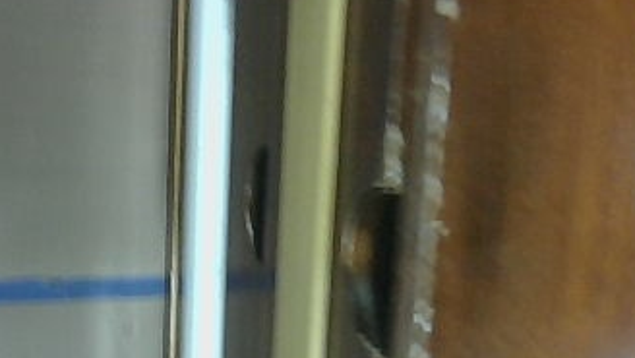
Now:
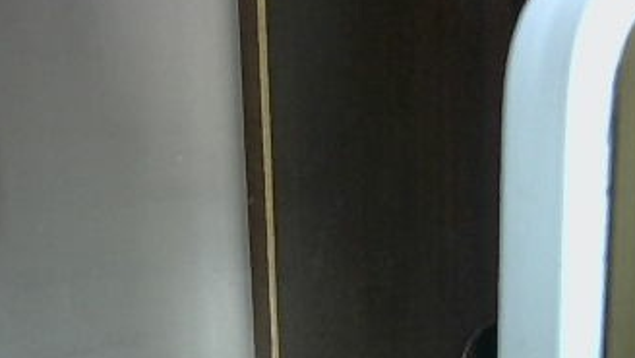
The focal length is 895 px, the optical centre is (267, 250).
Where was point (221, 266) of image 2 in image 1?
[146, 131]
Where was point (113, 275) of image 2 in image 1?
[66, 124]
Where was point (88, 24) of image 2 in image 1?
out of view
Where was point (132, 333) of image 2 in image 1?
[77, 167]
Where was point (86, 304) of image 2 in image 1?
[45, 141]
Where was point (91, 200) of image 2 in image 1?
[56, 69]
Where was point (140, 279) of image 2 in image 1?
[86, 130]
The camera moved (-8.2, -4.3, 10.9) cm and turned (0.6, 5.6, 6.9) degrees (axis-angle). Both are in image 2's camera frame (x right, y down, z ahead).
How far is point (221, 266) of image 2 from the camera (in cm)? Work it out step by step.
Same point in image 1: (146, 131)
Lens distortion: small
Without the rotation = (146, 131) rotated by (-0.6, -5.6, -6.9) degrees = (43, 159)
Shift in x = 43 − 221 = -178 px
Pixels from centre = 43 − 267 = -224 px
Depth = (focal length × move right − pixels from centre × move ahead) ÷ shift = (895 × (-8.2) − (-224) × 10.9) ÷ (-178) = (-7339 − (-2441.6)) ÷ (-178) = -4897.4 ÷ (-178) = 27.5 cm
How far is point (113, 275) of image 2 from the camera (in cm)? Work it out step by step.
Same point in image 1: (66, 124)
Lens distortion: small
Without the rotation = (66, 124) rotated by (-0.6, -5.6, -6.9) degrees = (-41, 161)
Shift in x = -41 − 113 = -154 px
Pixels from centre = -41 − 267 = -308 px
Depth = (focal length × move right − pixels from centre × move ahead) ÷ shift = (895 × (-8.2) − (-308) × 10.9) ÷ (-154) = (-7339 − (-3357.2)) ÷ (-154) = -3981.8 ÷ (-154) = 25.9 cm
